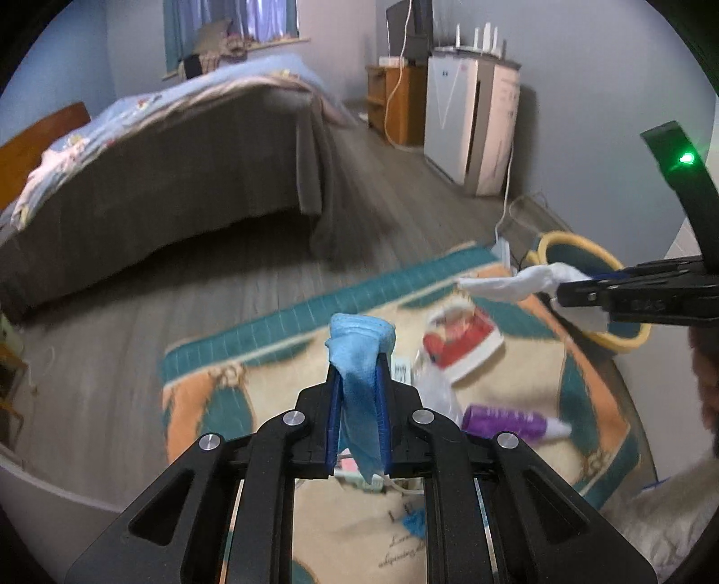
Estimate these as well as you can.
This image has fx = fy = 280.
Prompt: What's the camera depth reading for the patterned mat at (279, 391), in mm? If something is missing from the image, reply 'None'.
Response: 282

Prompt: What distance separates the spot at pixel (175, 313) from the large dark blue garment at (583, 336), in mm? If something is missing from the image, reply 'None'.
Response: None

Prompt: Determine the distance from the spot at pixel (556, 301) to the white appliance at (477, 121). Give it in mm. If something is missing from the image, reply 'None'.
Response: 931

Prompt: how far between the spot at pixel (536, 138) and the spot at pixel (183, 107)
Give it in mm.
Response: 1179

